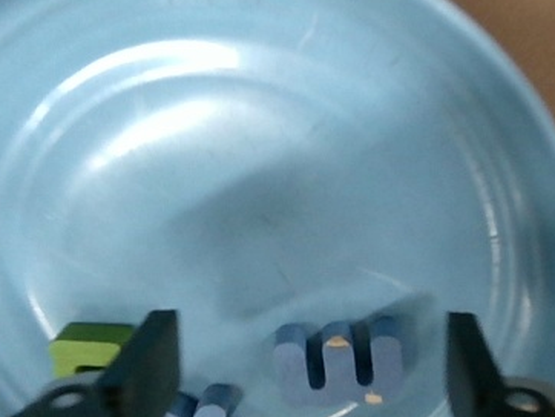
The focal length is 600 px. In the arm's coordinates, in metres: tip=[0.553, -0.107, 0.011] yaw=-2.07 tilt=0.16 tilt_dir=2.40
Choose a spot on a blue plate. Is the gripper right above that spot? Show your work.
Blue plate: pixel (528, 111)
Where the gripper would land: (313, 343)
Offset right in the image: about 0.052 m
Offset up in the image: about 0.072 m
Image right, in the arm's axes = (cos(yaw), sin(yaw)) = (cos(-2.07), sin(-2.07)) = (-0.479, -0.878)
Image up, in the arm's axes = (-sin(yaw), cos(yaw)) = (0.878, -0.479)
Move = offset right * image right + offset up * image up = 0.052 * (-0.479, -0.878) + 0.072 * (0.878, -0.479) = (0.038, -0.080) m
New position = tip + move = (0.553, -0.107) + (0.038, -0.080) = (0.591, -0.187) m
Length of the move = sqrt(0.038^2 + (-0.080)^2) = 0.089 m
Lined up (within 0.02 m)? 0.089 >= 0.02, so no
